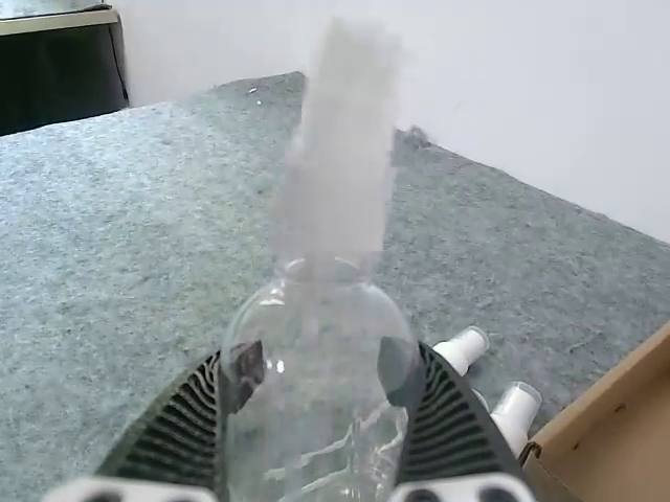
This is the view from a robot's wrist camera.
Query: What is the true 3D distance from pixel (602, 225) to pixel (44, 360) in inches?
Result: 16
Query: Is pixel (643, 69) more remote from the camera than pixel (473, 430)?
Result: yep
Query: Pixel (602, 225) and pixel (44, 360): which is further from the camera?
Result: pixel (602, 225)
Query: Could you check if pixel (118, 172) is closer to the camera than 6 inches?
Result: nope
Query: What's the camera's distance to pixel (555, 249) in inches?
Result: 15
Query: From where this photo was taken, how far away is pixel (423, 244) in inches?
Result: 14
